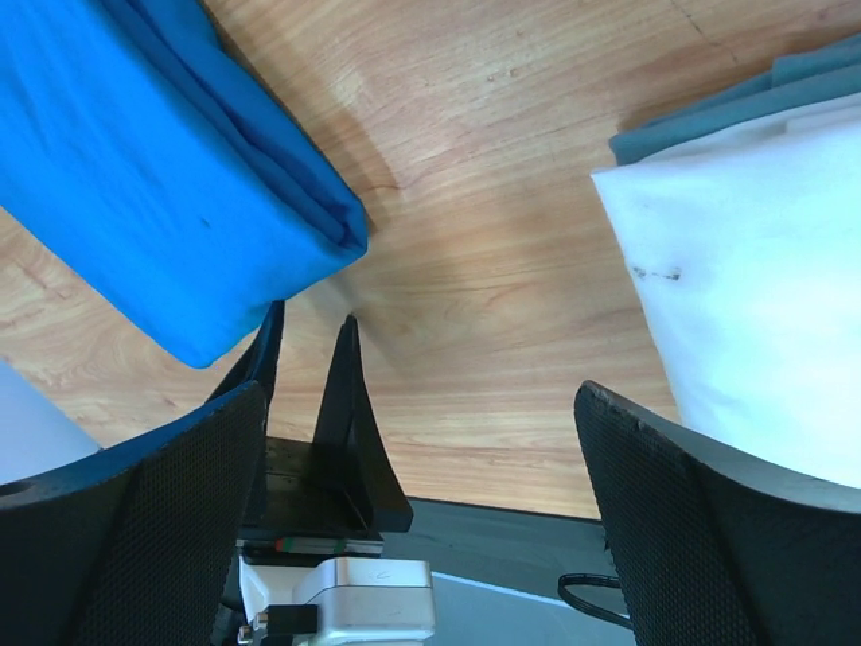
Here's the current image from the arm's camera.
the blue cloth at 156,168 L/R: Left
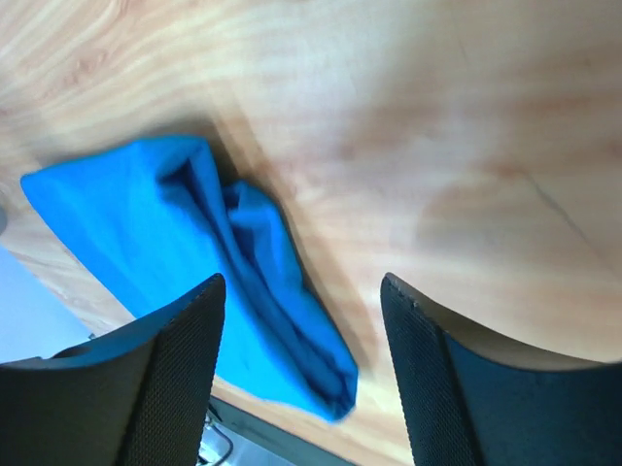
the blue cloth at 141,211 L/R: Left
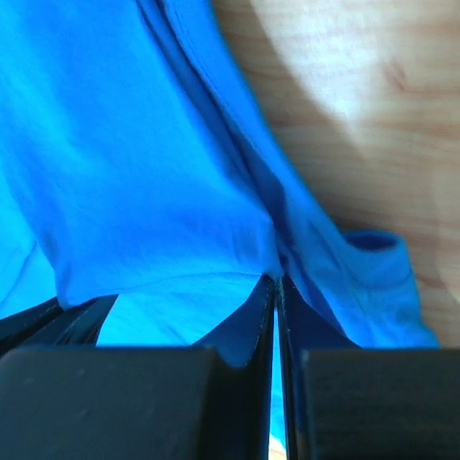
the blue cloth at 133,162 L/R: Left
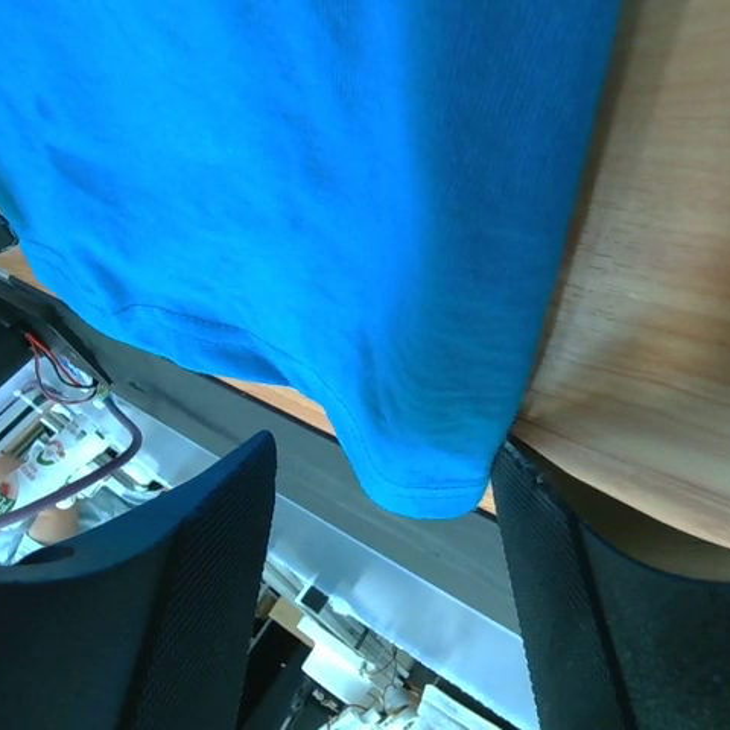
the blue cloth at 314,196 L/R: Left
